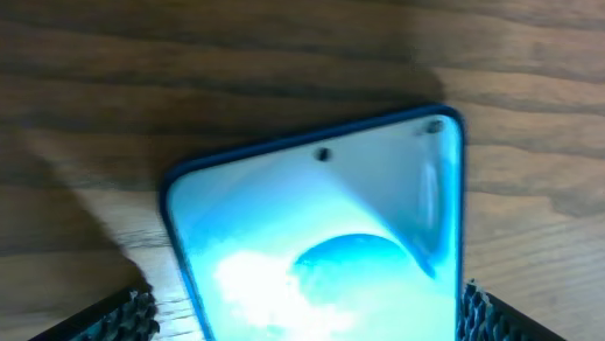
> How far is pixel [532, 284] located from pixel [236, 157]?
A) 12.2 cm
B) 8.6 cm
A) 12.2 cm
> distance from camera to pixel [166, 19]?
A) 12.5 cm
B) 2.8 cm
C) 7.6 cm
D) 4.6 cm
C) 7.6 cm
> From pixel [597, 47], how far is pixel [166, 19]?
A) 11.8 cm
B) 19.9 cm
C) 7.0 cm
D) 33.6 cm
A) 11.8 cm
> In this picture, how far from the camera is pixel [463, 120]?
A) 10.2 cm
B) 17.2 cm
A) 10.2 cm
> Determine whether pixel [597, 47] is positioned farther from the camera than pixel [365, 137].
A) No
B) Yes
B) Yes
